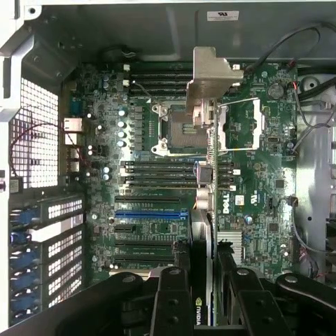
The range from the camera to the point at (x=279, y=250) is 35.8 cm.
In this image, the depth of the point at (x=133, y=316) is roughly 9.6 cm.
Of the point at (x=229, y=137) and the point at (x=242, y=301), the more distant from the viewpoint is the point at (x=229, y=137).
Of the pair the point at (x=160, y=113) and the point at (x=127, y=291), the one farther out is the point at (x=160, y=113).
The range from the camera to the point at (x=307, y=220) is 36.7 cm.
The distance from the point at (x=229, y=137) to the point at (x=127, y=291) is 29.9 cm.
